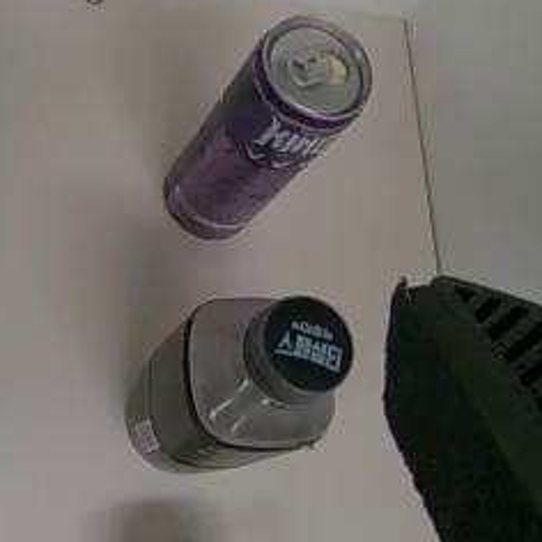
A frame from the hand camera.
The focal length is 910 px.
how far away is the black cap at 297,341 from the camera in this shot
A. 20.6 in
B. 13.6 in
B. 13.6 in
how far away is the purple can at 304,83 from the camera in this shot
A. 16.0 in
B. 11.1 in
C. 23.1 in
A. 16.0 in
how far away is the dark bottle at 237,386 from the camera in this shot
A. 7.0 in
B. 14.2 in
B. 14.2 in
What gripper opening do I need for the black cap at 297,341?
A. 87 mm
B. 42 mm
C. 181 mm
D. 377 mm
B. 42 mm
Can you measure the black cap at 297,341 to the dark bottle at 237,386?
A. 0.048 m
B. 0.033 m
B. 0.033 m
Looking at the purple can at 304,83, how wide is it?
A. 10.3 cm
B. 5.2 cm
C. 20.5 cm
B. 5.2 cm
